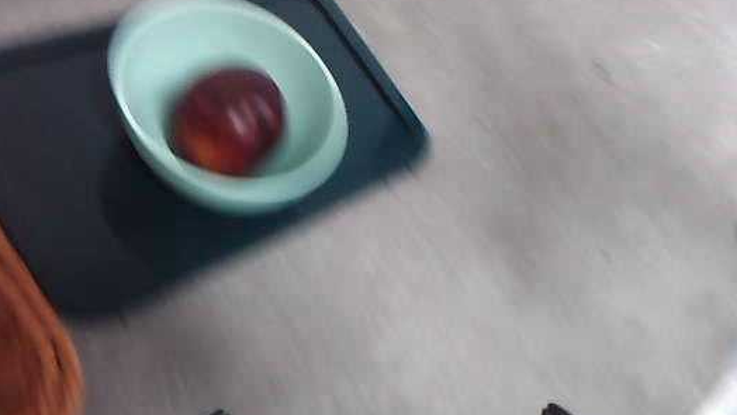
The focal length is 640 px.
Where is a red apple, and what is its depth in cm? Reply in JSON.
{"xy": [229, 116], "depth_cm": 33.8}
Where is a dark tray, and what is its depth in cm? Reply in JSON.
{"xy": [104, 235], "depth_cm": 33.7}
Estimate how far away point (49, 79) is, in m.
0.36
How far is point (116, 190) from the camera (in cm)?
35.0
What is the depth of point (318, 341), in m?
0.37
